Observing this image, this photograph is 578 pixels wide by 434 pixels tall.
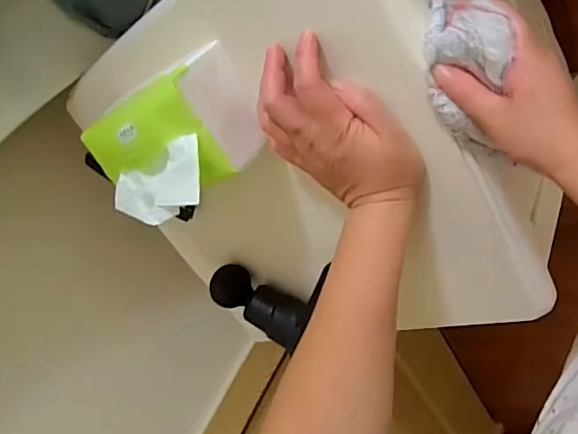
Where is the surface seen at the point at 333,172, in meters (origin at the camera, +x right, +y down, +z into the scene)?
(0.030, -0.031, 0.388)

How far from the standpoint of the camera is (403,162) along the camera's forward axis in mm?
376

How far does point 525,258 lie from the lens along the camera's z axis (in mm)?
408

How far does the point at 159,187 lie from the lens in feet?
1.349

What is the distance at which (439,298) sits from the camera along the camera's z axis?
480 millimetres

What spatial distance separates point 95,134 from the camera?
45.9cm

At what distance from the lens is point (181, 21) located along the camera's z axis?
0.417 meters

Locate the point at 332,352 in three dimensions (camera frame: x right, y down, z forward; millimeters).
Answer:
(25, 80, 322)

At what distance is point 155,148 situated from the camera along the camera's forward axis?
1.349 ft

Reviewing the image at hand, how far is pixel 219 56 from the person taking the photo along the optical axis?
1.338 ft

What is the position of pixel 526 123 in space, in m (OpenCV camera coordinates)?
(0.133, -0.059, 0.297)

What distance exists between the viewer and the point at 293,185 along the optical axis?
483 millimetres
